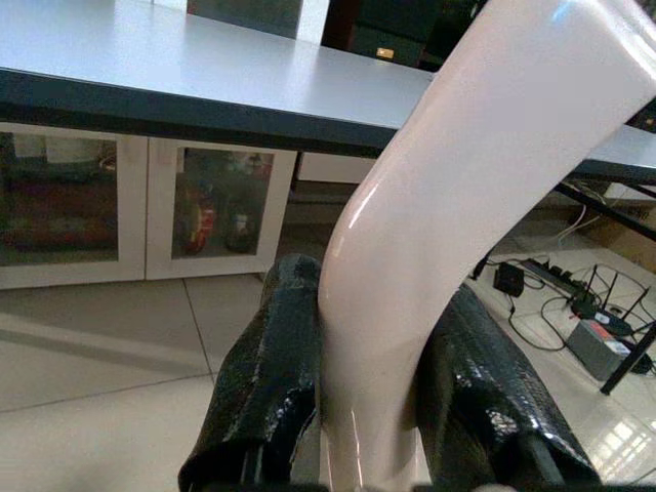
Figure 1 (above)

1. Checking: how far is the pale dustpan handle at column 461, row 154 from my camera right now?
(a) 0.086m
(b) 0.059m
(b) 0.059m
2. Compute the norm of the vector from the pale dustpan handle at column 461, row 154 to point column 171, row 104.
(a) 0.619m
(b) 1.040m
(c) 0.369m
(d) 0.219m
(d) 0.219m
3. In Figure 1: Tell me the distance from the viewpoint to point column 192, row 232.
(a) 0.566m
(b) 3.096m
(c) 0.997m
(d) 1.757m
(c) 0.997m
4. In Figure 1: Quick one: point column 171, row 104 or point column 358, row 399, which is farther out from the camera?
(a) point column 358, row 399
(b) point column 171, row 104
(b) point column 171, row 104
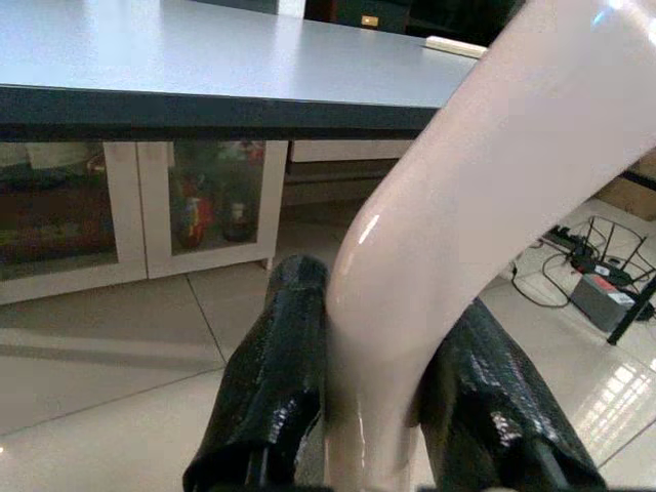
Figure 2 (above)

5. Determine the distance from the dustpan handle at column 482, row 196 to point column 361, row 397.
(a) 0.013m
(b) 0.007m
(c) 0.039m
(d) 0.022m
(c) 0.039m
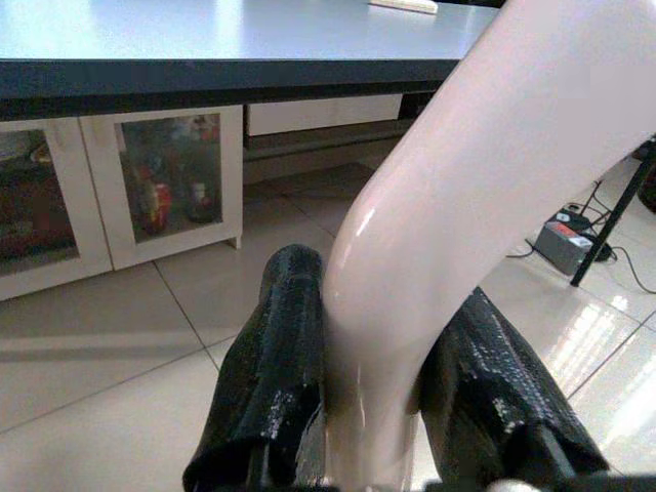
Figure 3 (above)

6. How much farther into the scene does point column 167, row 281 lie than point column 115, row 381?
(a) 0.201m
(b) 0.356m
(a) 0.201m
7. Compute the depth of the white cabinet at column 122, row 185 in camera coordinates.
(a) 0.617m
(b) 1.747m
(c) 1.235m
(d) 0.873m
(d) 0.873m
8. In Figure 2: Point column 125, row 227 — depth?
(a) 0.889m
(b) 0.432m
(a) 0.889m
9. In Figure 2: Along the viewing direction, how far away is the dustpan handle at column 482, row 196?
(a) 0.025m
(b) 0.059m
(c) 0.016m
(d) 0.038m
(b) 0.059m
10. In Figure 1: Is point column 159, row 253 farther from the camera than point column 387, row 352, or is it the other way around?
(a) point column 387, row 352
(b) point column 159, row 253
(b) point column 159, row 253
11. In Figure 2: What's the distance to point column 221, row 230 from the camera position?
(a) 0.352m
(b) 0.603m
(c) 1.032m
(c) 1.032m
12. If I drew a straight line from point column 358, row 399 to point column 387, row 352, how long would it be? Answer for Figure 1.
0.011m
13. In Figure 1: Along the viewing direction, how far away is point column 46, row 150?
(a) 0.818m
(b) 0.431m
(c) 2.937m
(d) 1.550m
(a) 0.818m
